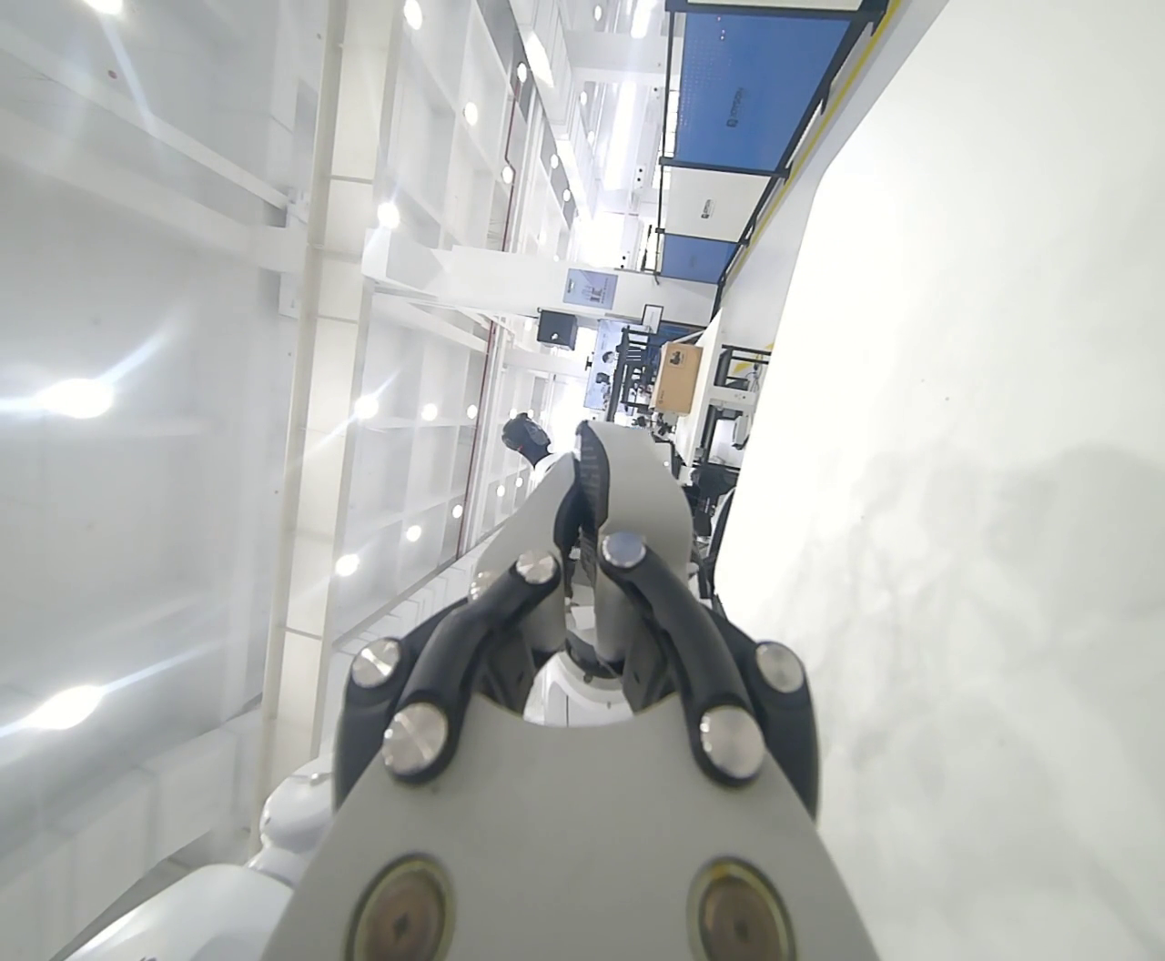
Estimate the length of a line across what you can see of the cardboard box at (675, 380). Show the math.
True span ≈ 27.6 cm
Opposite edges: (669, 412), (683, 343)
Span in the image = √((683 − 669)² + (412 − 343)²) = 70 px
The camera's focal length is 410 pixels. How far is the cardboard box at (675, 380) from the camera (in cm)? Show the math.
Distance from the camera = focal length × true span / span in the image = 410 × 27.6 / 70 = 161.7 cm
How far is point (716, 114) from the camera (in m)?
2.588
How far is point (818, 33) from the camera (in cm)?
202.9
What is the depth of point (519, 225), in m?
5.391
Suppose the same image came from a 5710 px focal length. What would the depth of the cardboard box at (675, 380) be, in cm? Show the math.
Distance from the camera = focal length × true span / span in the image = 5710 × 27.6 / 70 = 2251.4 cm
